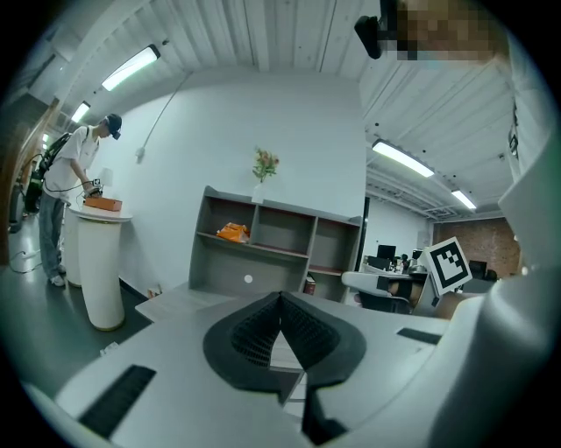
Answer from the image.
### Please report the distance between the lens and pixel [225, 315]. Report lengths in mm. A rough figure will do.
66

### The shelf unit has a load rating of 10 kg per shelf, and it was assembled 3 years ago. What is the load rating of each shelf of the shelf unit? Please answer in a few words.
10 kg

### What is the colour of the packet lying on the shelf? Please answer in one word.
Orange

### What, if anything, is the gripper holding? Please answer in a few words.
Nothing

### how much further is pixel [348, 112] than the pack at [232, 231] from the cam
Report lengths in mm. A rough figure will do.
196

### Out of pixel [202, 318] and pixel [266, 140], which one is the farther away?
pixel [266, 140]

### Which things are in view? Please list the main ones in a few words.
Gripper, shelf unit, vase of flowers, packet, person, round pedestal, marker cube, ceiling lights

